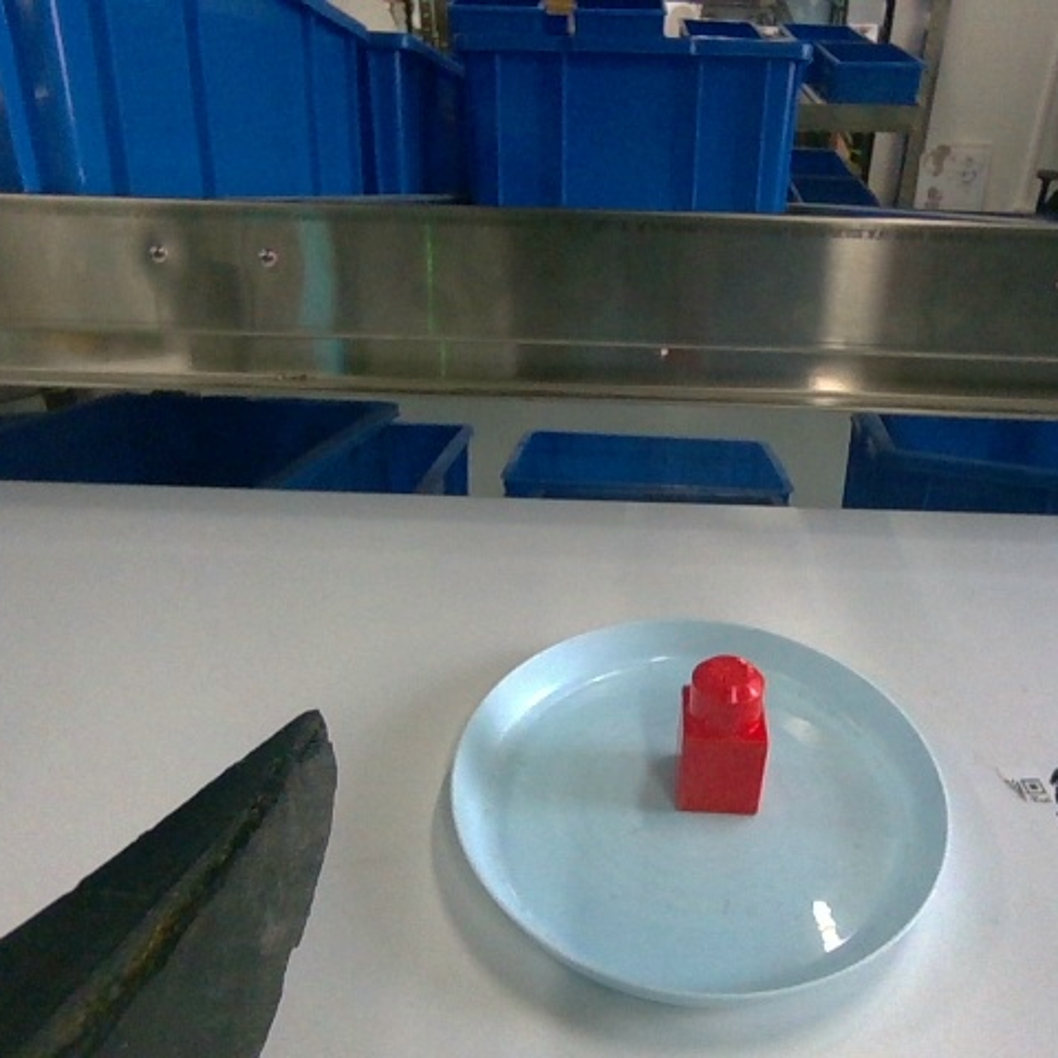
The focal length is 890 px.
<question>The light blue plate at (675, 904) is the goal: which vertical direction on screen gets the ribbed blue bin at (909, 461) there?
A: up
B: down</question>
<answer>B: down</answer>
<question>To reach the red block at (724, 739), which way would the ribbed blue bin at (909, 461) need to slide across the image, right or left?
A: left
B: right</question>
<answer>A: left</answer>
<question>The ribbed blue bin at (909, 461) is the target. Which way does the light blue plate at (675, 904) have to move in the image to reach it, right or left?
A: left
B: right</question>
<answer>B: right</answer>
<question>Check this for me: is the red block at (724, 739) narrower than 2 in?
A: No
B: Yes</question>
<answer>B: Yes</answer>
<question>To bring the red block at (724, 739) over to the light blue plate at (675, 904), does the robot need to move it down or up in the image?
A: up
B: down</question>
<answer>B: down</answer>
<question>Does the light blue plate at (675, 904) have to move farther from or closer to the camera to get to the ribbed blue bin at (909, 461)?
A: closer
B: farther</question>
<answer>B: farther</answer>
